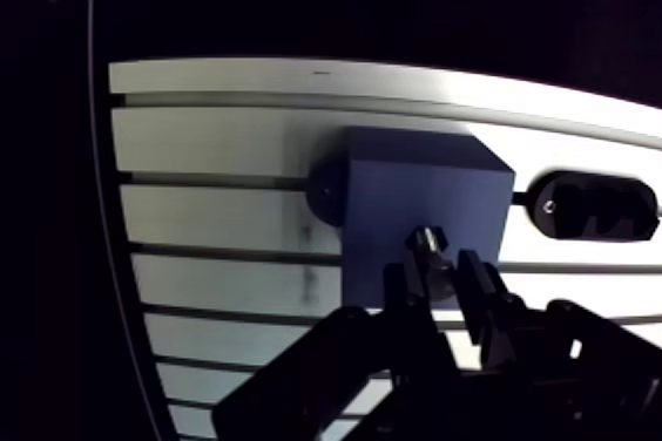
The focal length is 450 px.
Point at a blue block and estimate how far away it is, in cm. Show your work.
Position in the image: (429, 178)
Opposite edges: (344, 217), (506, 217)
Span in pixels = 506 - 344 = 162 px
True span: about 7.5 cm
Distance from the camera = focal length * true span / span in pixels = 450 * 7.5 / 162 = 20.8 cm
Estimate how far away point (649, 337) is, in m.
0.334
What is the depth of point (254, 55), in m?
0.234
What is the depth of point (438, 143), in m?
0.228
